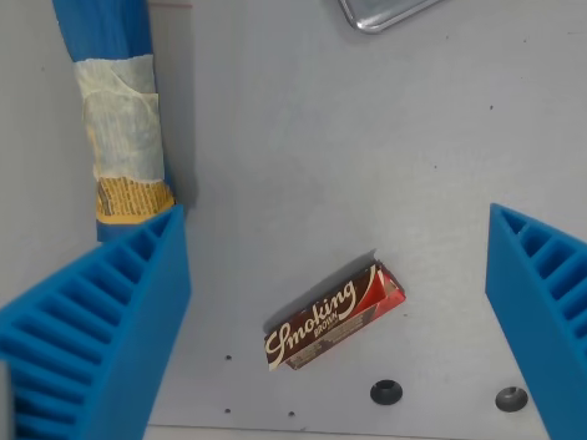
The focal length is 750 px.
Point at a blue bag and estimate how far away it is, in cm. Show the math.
Location: (96, 0)
Edge pixels: (76, 77), (154, 62)
Size in pixels = √((154 - 76)² + (77 - 62)²) = 79 px
Physical size ≈ 3.3 cm
Depth = focal length · physical size / size in pixels = 750 · 3.3 / 79 = 31.3 cm
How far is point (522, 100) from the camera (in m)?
0.350
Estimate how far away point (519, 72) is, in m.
0.344
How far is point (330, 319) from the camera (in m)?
0.378
